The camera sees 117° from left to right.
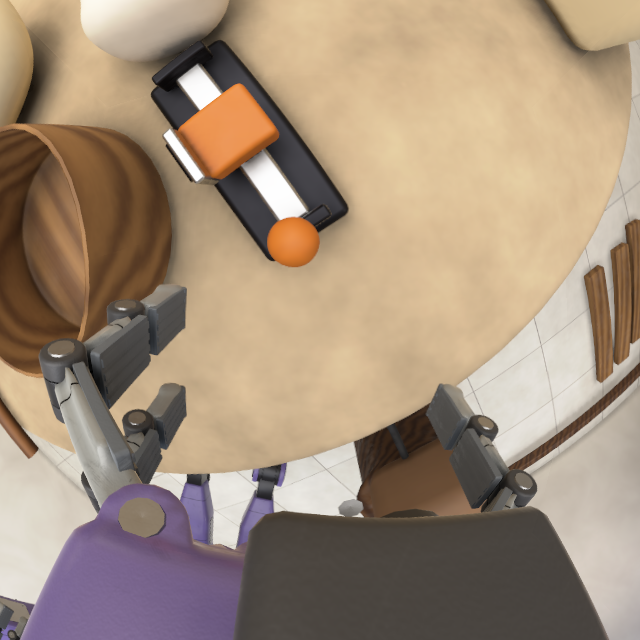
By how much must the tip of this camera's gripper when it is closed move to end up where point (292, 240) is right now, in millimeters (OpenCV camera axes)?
(-10, -70, 1)

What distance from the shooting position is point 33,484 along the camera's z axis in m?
1.28

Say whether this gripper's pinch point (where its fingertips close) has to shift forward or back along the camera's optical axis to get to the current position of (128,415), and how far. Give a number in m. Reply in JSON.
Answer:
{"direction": "back", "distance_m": 0.033}

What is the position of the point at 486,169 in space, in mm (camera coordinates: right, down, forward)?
(169, -153, 263)

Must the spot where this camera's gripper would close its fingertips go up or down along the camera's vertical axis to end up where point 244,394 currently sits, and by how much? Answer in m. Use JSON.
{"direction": "down", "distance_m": 0.058}

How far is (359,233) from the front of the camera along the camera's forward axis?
0.950 feet

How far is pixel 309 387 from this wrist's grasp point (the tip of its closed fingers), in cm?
20.7

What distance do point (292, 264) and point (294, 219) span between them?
0.077 feet

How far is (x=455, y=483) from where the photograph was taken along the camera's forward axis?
1.485ft

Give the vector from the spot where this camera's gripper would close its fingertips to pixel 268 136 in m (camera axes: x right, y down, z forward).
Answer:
(-0.033, -0.159, 0.041)

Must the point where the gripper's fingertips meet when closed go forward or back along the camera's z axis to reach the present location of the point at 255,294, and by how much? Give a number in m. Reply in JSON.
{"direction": "forward", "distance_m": 0.160}

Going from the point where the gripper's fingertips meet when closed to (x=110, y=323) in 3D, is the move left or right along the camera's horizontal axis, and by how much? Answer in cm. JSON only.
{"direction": "left", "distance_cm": 6.7}

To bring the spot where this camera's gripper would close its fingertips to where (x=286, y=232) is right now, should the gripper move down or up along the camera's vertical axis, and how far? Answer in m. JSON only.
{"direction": "up", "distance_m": 0.074}

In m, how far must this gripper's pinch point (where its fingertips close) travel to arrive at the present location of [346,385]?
0.21

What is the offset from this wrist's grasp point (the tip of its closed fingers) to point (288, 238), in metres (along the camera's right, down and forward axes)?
(-0.012, -0.071, 0.001)

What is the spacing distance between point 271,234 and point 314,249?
0.93 inches

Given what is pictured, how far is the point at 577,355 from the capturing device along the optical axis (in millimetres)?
1238

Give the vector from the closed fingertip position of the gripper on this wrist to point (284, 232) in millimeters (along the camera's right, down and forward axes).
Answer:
(-14, -74, 1)

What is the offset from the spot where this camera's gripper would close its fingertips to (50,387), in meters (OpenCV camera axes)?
(-0.070, -0.012, -0.089)

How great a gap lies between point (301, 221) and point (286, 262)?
2.3cm
